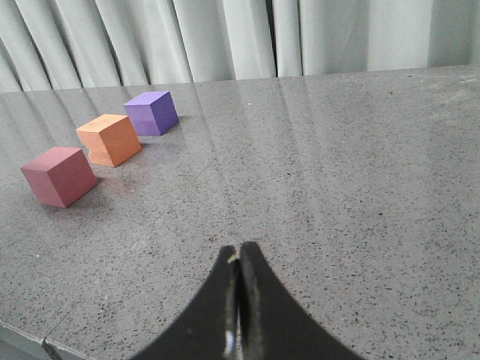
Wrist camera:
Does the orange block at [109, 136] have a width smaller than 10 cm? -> Yes
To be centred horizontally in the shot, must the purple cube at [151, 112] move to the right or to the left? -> Right
